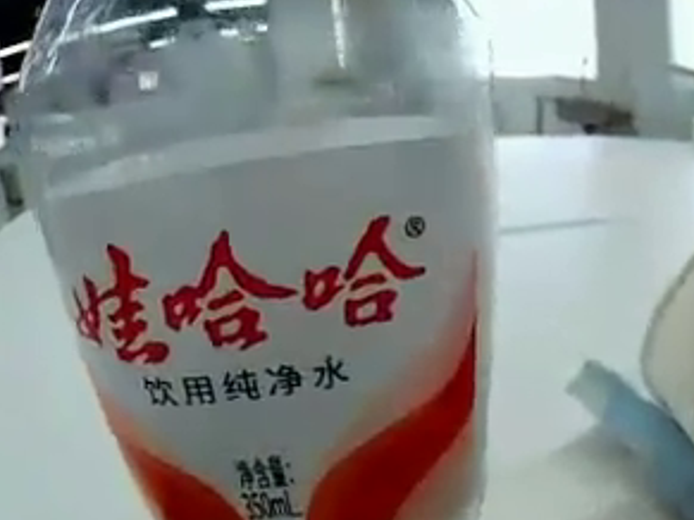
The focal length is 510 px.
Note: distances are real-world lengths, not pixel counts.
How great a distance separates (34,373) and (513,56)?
3917mm

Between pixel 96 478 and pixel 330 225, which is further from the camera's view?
pixel 96 478

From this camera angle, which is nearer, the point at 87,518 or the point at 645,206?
the point at 87,518

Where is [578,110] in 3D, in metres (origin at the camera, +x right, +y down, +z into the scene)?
(1.324, -0.892, 2.622)

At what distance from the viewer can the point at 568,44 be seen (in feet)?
9.70

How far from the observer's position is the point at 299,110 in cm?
4.1

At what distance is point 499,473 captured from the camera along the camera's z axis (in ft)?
0.48

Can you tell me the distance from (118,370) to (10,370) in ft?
0.83

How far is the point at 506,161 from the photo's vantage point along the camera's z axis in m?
0.72

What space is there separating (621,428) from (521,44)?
3855mm

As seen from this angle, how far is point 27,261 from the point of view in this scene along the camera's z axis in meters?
0.45

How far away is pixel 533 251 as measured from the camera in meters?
0.34

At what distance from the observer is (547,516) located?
0.418ft

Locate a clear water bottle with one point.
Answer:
(268, 299)

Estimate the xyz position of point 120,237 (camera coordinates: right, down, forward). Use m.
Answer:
(-0.019, -0.002, 0.040)

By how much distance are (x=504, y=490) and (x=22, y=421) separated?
0.671 ft

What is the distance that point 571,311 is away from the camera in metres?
0.25
